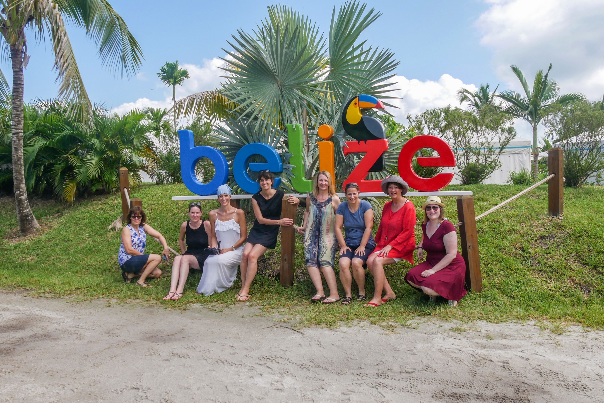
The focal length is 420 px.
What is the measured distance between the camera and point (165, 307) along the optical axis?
205 inches

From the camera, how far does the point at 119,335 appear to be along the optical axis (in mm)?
4117

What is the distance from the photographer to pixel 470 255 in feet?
16.6

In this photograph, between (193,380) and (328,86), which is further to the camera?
(328,86)

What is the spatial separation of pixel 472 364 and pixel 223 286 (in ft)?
11.6

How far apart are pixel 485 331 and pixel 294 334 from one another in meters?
1.80

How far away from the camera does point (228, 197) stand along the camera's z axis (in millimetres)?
5906

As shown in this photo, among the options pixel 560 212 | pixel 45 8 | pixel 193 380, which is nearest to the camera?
pixel 193 380

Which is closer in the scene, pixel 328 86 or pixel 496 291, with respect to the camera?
pixel 496 291

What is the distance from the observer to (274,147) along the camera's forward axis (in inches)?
288

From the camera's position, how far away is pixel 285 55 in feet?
21.8

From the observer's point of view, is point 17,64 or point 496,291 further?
point 17,64

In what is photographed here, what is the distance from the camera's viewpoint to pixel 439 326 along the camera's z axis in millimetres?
4094

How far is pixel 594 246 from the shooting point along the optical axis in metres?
5.66

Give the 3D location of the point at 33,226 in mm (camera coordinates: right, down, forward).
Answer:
(-6632, 627, 10320)

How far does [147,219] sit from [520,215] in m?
7.90

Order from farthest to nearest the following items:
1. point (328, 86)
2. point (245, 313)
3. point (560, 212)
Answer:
point (328, 86)
point (560, 212)
point (245, 313)

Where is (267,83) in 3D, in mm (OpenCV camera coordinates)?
(-578, -1969, 6996)

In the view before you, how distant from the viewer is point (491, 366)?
3141 millimetres

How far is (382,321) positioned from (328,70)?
15.6 feet

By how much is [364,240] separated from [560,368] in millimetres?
2473

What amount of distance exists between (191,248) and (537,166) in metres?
11.7

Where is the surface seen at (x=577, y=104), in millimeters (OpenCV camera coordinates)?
(6113, -2151, 9250)
